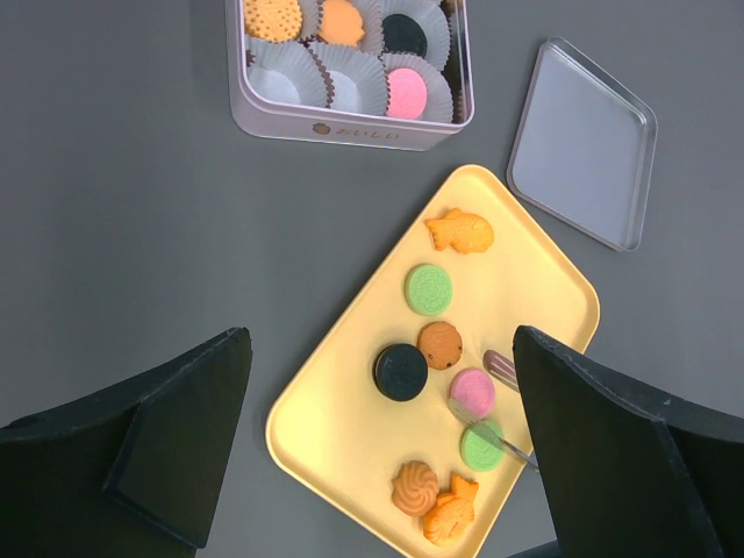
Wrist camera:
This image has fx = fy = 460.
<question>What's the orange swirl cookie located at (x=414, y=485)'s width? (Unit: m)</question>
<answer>0.038 m</answer>
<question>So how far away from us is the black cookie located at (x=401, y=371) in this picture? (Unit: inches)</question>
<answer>14.3 in</answer>
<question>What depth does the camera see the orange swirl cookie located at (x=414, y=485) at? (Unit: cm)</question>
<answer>35.9 cm</answer>
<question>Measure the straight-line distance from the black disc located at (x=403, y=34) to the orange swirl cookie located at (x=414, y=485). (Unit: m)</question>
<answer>0.373 m</answer>
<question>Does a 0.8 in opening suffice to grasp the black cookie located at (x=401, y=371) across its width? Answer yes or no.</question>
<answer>no</answer>
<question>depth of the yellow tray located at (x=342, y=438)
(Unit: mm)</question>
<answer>349 mm</answer>
